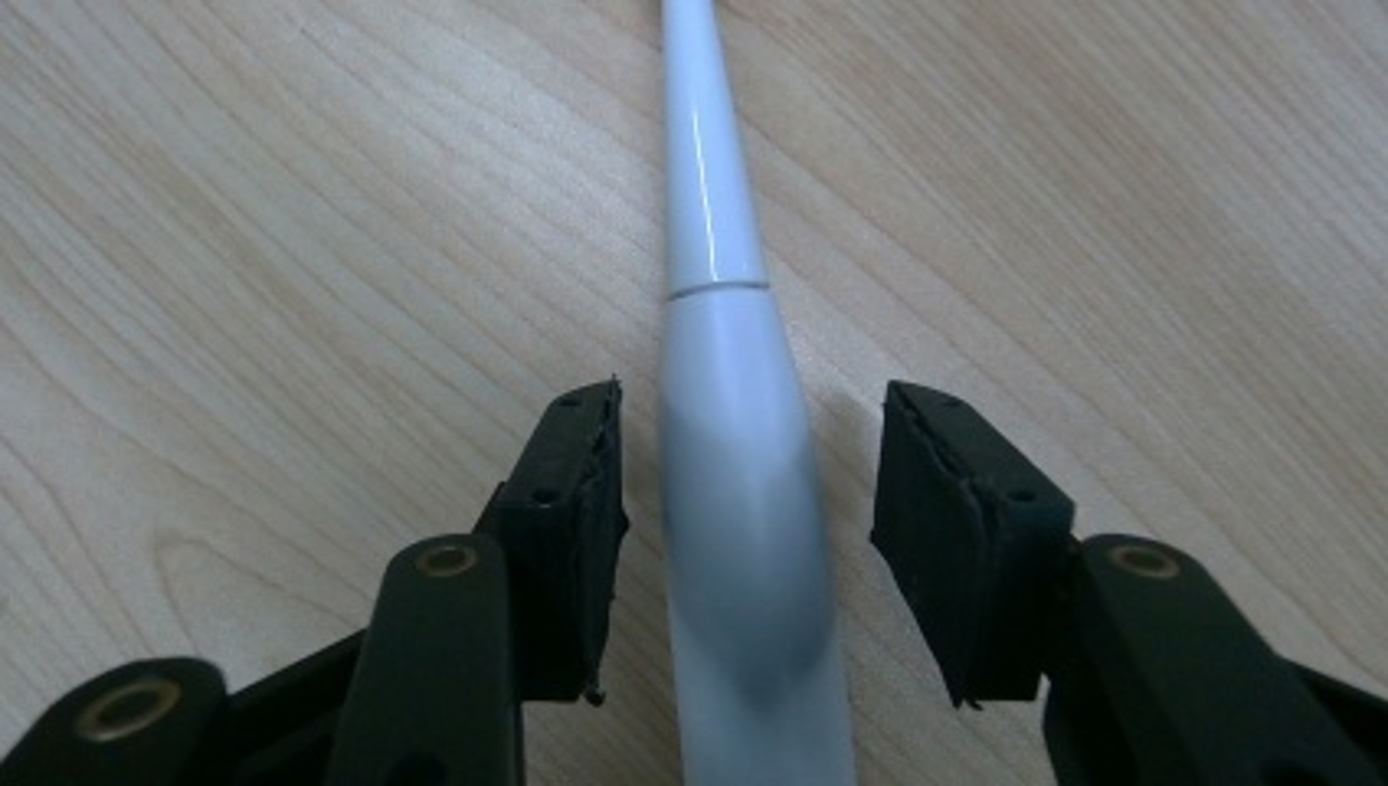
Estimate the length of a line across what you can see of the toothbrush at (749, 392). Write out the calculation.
Actual size: about 1.7 cm
Edges: (663, 400), (797, 388)
Apparent size = sqrt((797 - 663)^2 + (400 - 388)^2) = 135 px
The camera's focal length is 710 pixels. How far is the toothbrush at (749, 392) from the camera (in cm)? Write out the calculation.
Distance = focal length * actual size / apparent size = 710 * 1.7 / 135 = 8.9 cm
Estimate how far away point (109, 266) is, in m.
0.12
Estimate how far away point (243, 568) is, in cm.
11.6
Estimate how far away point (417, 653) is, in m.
0.06
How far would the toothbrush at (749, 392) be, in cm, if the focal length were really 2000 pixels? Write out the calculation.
Distance = focal length * actual size / apparent size = 2000 * 1.7 / 135 = 25.2 cm
